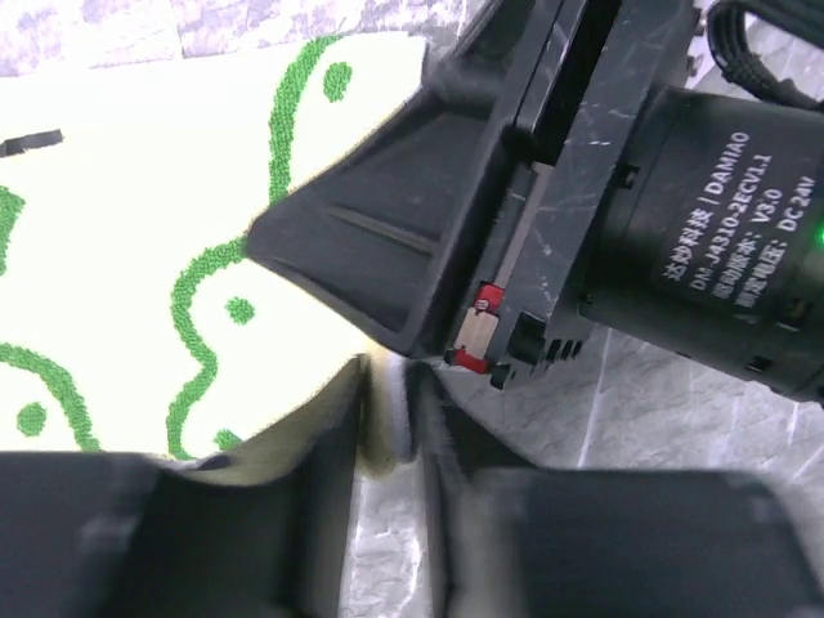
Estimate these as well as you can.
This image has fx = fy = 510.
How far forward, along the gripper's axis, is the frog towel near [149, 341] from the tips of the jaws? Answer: roughly 31 millimeters
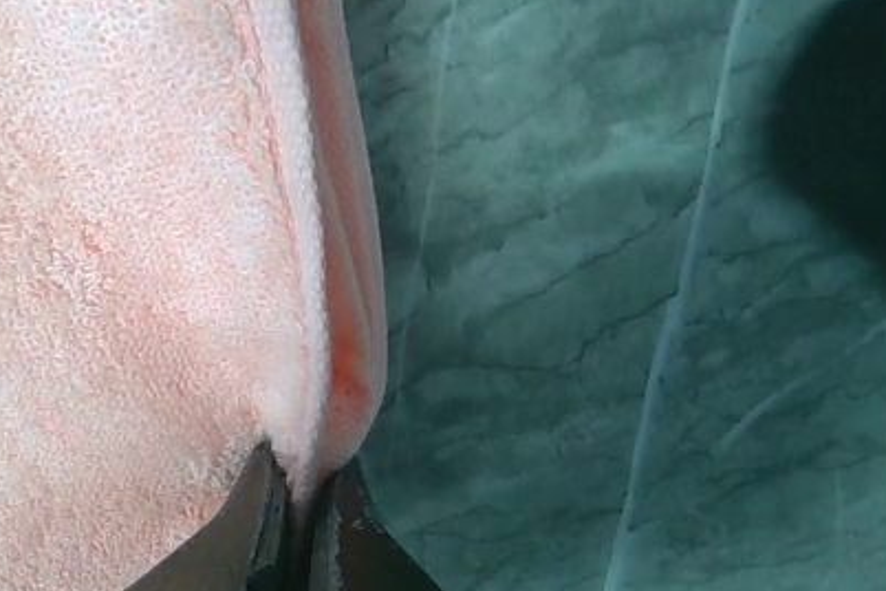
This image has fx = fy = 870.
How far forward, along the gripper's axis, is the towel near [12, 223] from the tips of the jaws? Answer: roughly 20 millimeters
